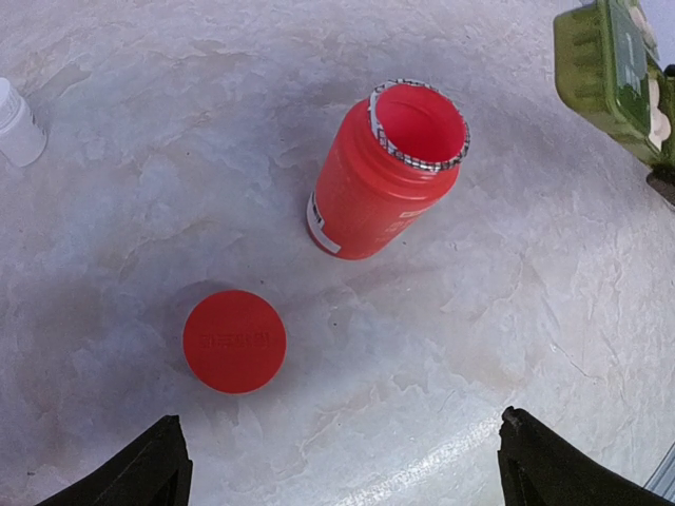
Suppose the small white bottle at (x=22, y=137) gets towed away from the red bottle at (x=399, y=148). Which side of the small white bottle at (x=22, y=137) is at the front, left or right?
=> left
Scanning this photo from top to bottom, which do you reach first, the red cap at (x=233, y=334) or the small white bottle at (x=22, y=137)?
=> the small white bottle
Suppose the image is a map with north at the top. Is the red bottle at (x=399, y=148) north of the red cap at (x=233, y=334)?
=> yes
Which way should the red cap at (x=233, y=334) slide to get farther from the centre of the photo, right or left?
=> left
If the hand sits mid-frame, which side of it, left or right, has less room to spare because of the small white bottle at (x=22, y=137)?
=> left
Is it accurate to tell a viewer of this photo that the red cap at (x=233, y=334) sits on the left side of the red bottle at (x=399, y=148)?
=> yes
